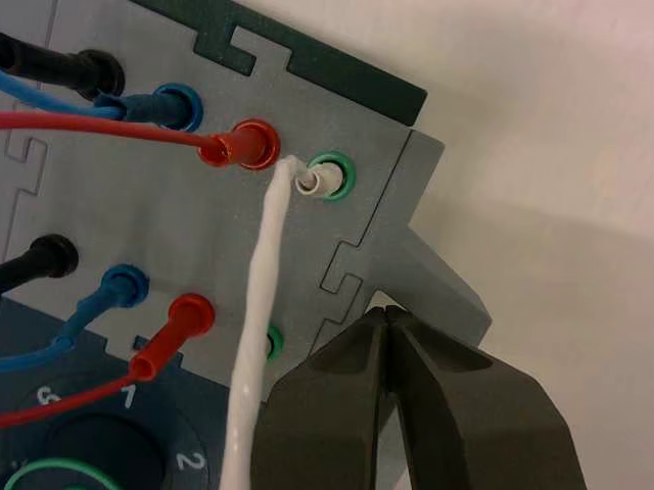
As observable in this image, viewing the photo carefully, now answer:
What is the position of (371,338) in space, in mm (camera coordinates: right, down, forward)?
(11, 23, 108)

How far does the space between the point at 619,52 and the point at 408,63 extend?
0.292ft

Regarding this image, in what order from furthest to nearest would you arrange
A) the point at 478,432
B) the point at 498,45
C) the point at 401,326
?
the point at 498,45
the point at 401,326
the point at 478,432

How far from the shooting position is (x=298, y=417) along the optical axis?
7.3 cm

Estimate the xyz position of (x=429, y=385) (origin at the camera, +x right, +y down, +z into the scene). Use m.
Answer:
(0.020, 0.028, 0.084)

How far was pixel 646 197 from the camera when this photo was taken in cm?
18.7

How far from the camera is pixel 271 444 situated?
7.1cm

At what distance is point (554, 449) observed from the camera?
2.63 inches

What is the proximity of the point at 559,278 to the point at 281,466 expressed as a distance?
182mm

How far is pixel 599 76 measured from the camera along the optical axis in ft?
0.58

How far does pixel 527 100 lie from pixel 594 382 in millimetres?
149

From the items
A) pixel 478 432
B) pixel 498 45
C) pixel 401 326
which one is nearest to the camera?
pixel 478 432

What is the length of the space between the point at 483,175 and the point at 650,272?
95 millimetres

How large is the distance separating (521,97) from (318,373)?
157 mm

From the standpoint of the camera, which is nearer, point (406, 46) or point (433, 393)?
point (433, 393)

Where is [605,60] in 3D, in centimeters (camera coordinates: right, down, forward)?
(11.8, -7.8, 17.4)

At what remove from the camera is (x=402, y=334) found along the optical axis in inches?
4.38

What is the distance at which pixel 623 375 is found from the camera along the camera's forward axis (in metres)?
0.21

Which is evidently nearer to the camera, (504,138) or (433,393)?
(433,393)

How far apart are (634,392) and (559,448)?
0.645ft

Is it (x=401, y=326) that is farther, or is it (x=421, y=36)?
(x=421, y=36)

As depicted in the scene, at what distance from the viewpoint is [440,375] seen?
0.08 meters

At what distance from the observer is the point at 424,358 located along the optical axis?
0.09m
